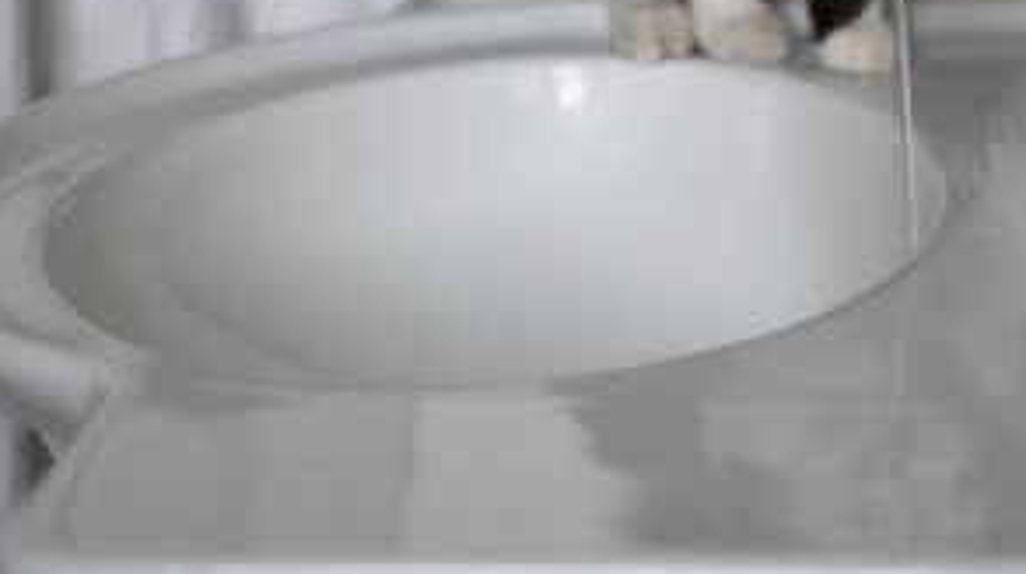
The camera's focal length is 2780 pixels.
Tell me the distance between the camera and the white sink located at x=491, y=225. Measure in centimetres. Return JSON.
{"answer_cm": 124}
